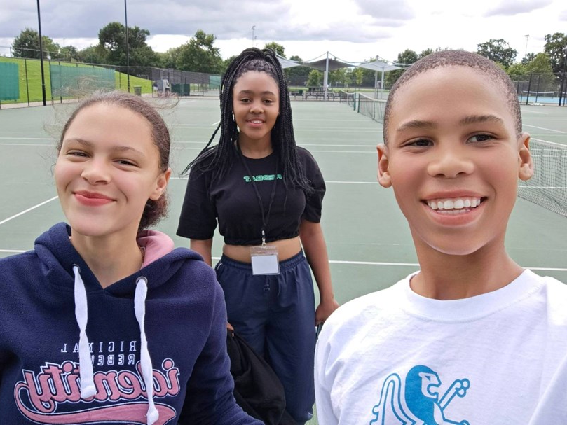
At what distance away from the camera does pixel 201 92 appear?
57.8 m

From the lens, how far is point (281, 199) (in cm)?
276

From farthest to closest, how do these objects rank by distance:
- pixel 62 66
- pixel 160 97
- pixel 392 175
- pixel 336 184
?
pixel 62 66, pixel 336 184, pixel 160 97, pixel 392 175

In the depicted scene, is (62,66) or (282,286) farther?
(62,66)

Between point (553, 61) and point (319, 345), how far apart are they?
81.7 metres

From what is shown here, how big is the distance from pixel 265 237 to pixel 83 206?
1.36 m

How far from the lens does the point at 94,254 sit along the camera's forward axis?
161cm

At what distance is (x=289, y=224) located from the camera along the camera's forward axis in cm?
282

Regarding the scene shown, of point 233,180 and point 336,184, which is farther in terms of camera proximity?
point 336,184

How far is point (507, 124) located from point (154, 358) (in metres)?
1.09

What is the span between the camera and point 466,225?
3.71ft

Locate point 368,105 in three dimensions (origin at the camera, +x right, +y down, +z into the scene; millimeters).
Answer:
(4520, -5725, 28427)

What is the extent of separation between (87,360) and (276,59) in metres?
2.16

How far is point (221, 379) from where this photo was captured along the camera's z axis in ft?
5.44

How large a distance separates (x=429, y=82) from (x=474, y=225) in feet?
1.09

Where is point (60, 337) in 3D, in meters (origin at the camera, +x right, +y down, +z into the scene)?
(-0.60, 0.34, 1.43)

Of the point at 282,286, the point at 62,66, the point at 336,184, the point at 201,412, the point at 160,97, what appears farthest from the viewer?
the point at 62,66

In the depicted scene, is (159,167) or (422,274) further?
(159,167)

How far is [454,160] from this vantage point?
110 centimetres

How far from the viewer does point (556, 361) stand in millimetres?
1021

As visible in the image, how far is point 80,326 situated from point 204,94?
55443 millimetres

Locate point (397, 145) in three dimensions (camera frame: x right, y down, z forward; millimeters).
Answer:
(260, -155, 1224)

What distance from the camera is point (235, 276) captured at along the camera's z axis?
272 centimetres
